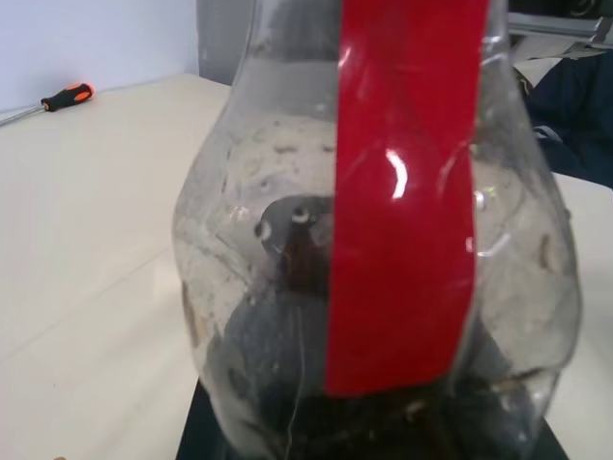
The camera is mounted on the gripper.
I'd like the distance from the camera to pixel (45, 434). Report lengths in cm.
Around 19.6 cm.

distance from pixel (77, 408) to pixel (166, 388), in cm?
Around 4.7 cm.

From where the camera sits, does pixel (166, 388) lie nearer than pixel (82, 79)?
Yes.

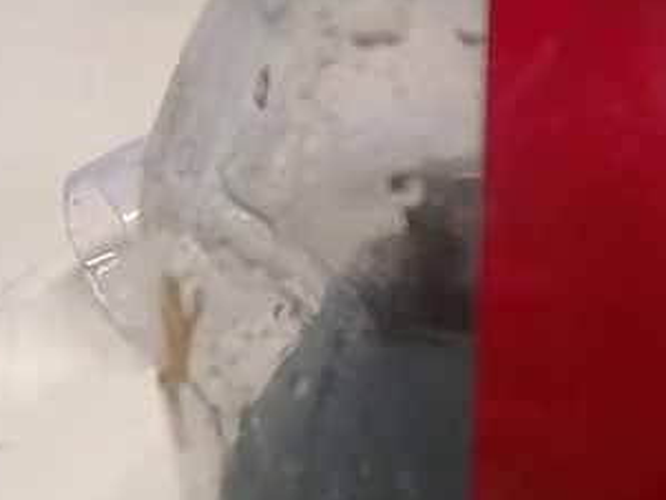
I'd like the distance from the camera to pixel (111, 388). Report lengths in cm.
Around 30.8 cm.

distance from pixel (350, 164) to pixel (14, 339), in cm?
Around 21.5 cm.

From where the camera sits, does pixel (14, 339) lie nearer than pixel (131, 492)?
No.

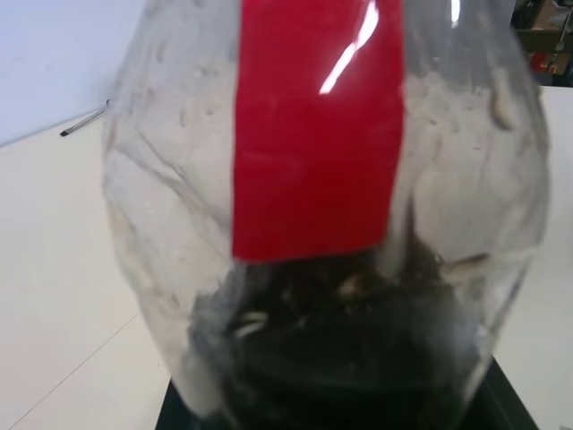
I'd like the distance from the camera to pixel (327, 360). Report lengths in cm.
Around 6.9 cm.

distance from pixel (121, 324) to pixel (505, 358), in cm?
Around 23.1 cm.

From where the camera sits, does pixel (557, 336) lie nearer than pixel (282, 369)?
No.

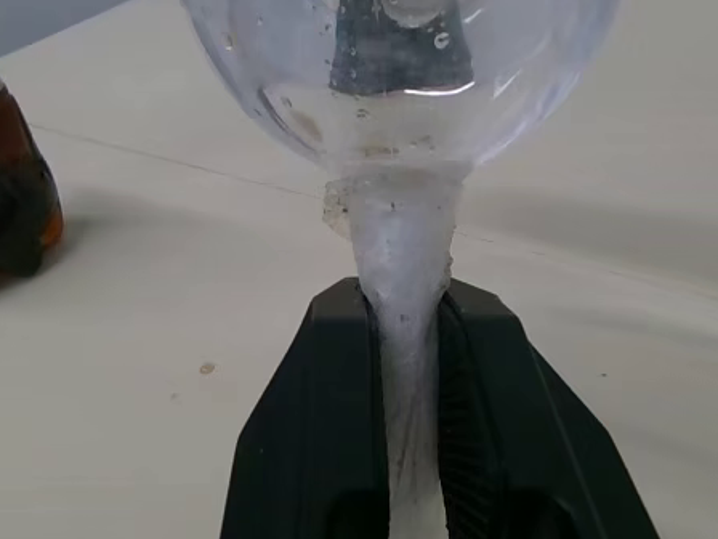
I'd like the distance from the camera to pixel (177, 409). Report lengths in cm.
Around 18.0 cm.

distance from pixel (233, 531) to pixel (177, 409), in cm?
Around 13.0 cm.

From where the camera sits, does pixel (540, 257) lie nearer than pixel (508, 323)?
No.

